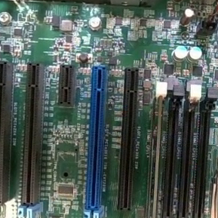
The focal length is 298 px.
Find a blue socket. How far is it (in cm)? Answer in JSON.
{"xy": [96, 139], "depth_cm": 18.7}
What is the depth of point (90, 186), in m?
0.186
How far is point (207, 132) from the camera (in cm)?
19.2
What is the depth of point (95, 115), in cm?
18.5
